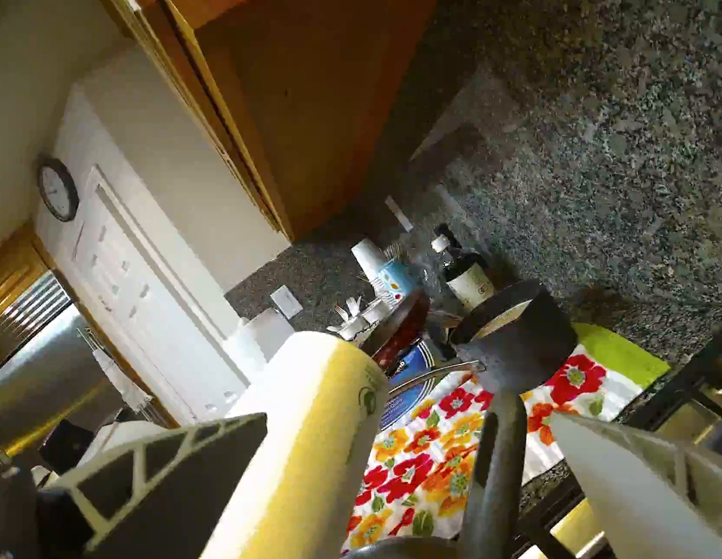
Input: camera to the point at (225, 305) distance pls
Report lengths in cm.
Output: 161.3 cm or so.
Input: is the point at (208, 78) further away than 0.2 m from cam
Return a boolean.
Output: True
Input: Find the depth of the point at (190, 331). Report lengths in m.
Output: It's 1.768 m away.
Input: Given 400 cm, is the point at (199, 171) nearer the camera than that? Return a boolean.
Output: True
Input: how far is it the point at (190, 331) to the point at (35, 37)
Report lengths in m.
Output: I'd say 1.222 m.
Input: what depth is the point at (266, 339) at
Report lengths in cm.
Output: Maybe 92.7 cm.
